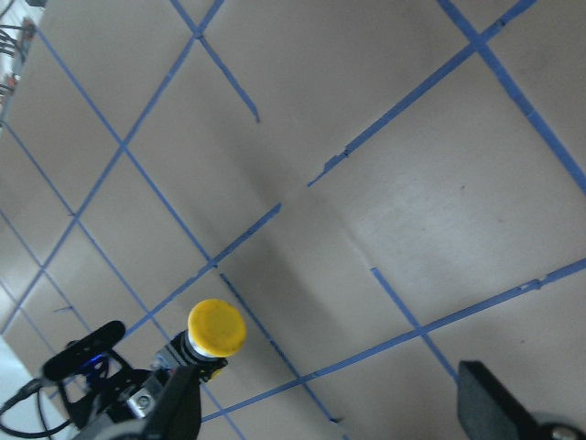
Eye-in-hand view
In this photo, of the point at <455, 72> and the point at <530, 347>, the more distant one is the point at <530, 347>.
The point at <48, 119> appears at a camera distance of 30.1 in.
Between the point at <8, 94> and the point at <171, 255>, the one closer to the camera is the point at <171, 255>.
